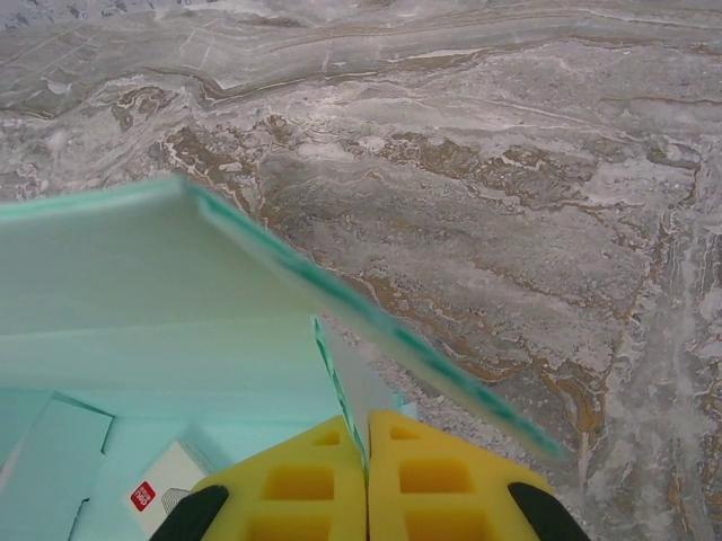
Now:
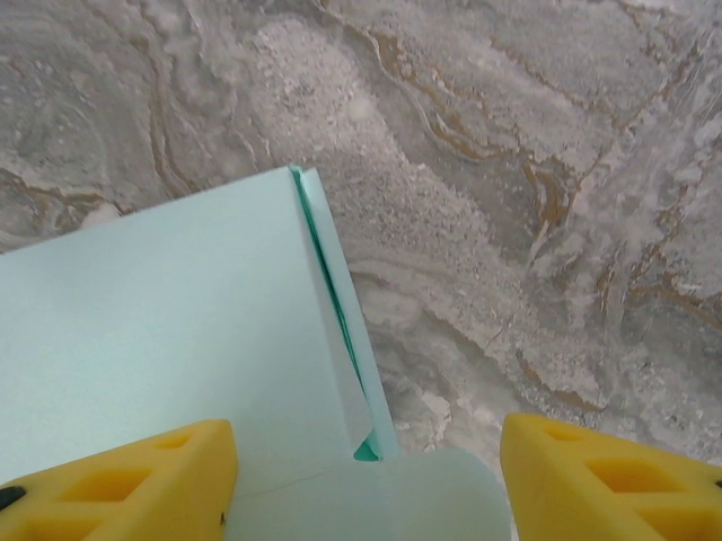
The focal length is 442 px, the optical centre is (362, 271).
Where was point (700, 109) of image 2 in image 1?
[693, 284]
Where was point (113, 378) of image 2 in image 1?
out of view
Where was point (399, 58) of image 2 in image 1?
[395, 295]
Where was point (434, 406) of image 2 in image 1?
out of view
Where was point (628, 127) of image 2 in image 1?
[631, 316]
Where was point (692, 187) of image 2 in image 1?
[720, 363]
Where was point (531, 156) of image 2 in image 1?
[546, 364]
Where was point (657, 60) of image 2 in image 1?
[632, 247]
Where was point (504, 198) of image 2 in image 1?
[533, 416]
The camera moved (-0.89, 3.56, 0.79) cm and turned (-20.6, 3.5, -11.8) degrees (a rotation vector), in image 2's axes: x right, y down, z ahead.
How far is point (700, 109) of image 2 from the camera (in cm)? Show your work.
Same point in image 1: (693, 284)
Lens distortion: small
Corrected for the turn = (693, 284) rotated by (20.6, -3.5, 11.8) degrees = (668, 190)
Parallax in y = 190 - 109 = 81 px
Pixels from centre = 190 - 271 = -81 px
Depth = (focal length × move down - pixels from centre × move ahead) / parallax = (442 × 3.56 - (-81) × 0.79) / 81 = (1573.52 - (-63.99)) / 81 = 1637.51 / 81 = 20.2 cm
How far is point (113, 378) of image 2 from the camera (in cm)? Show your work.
Same point in image 1: out of view, so can't triangulate
Depth ≈ 11.9 cm
